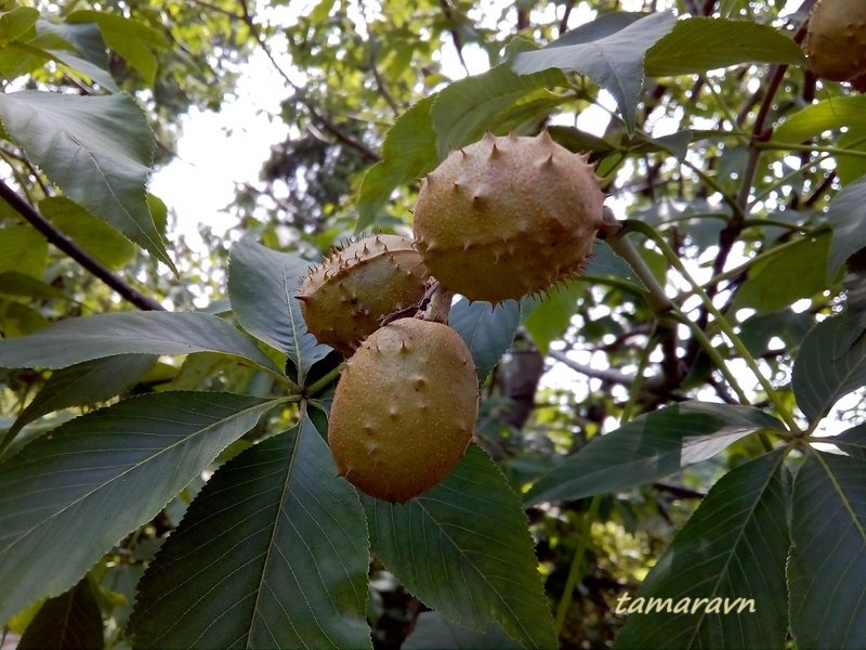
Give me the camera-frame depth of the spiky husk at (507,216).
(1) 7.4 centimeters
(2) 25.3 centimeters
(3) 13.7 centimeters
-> 2
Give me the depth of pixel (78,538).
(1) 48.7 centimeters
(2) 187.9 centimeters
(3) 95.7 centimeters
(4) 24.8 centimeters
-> 4
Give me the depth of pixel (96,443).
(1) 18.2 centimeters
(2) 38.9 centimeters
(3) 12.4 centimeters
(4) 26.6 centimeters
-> 4
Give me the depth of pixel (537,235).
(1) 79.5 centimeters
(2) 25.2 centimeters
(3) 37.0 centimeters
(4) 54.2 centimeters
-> 2
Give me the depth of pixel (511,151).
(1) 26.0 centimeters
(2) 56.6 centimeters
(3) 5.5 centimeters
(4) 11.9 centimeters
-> 1
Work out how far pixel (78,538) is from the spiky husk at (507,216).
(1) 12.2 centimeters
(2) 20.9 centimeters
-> 1
